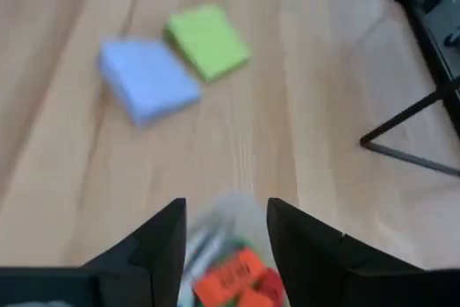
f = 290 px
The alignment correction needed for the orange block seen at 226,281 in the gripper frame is 0.3 inches to the right and 3.3 inches down.
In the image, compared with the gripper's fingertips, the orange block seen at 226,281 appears lower.
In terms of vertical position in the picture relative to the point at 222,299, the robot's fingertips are further up.
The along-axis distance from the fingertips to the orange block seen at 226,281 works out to 2.0 inches.
